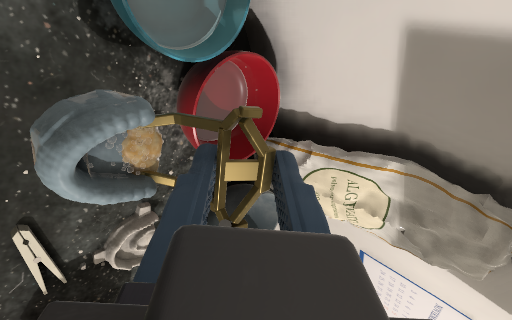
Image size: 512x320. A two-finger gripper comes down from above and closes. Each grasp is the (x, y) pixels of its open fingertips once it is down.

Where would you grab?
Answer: [[10, 270], [61, 245]]

